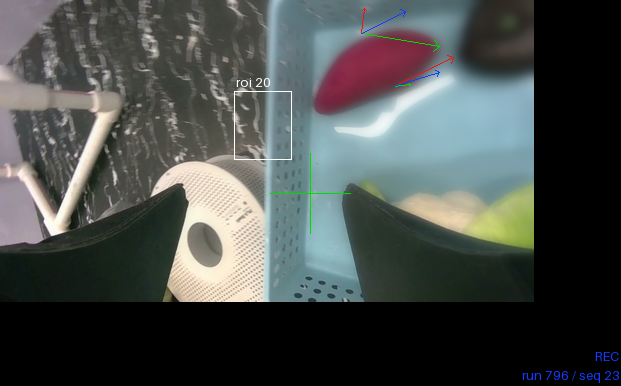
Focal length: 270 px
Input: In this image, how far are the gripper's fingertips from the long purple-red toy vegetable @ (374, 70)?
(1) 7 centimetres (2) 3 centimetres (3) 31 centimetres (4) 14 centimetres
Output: 4
